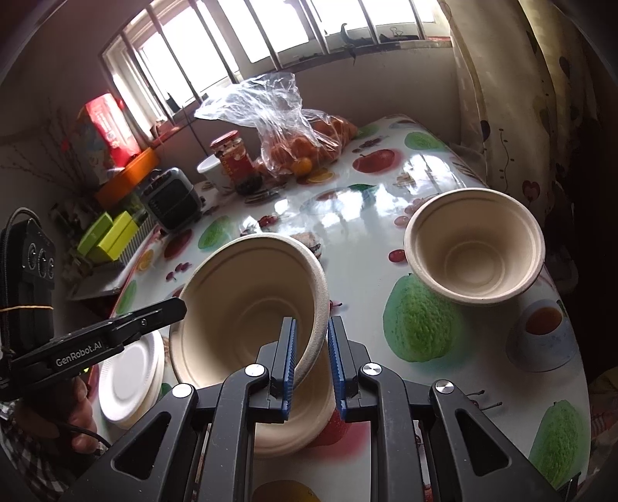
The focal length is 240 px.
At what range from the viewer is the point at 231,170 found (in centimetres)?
44.6

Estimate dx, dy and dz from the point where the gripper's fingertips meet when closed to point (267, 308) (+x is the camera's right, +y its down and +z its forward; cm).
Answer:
(-3.5, 0.1, 6.0)

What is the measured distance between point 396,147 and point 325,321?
0.406m

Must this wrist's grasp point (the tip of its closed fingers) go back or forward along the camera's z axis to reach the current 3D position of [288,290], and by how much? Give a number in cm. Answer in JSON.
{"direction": "forward", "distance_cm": 4.8}

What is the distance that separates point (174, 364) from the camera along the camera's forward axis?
14.0cm

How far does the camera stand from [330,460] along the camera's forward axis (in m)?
0.139

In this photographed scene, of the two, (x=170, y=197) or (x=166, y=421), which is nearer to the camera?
(x=166, y=421)

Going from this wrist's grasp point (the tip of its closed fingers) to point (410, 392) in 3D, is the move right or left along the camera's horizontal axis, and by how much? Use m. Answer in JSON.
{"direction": "right", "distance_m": 0.033}

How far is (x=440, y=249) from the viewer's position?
0.699 ft

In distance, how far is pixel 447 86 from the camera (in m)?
0.440

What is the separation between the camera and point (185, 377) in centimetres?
13.6

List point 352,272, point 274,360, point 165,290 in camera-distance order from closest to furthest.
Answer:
point 274,360 < point 352,272 < point 165,290

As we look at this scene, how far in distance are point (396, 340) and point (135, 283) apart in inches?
21.04

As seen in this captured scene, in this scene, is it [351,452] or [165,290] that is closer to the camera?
[351,452]

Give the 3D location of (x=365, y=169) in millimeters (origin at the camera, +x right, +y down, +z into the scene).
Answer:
(101, -164, 390)

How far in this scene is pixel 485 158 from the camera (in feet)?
1.122

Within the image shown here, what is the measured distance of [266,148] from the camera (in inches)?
18.21

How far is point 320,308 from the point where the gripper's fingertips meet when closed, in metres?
0.016

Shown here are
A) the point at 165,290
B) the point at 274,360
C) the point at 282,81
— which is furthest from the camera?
the point at 282,81

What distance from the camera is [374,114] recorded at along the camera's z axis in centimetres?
55.2

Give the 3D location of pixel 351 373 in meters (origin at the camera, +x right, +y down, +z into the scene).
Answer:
(0.015, 0.040, 0.077)

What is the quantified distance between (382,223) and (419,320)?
14.1 centimetres

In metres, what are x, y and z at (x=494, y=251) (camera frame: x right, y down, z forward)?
(0.188, -0.011, 0.186)

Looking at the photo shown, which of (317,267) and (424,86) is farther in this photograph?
(424,86)

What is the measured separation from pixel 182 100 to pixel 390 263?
83.6cm

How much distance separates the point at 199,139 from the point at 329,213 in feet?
2.057

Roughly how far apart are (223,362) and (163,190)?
436 mm
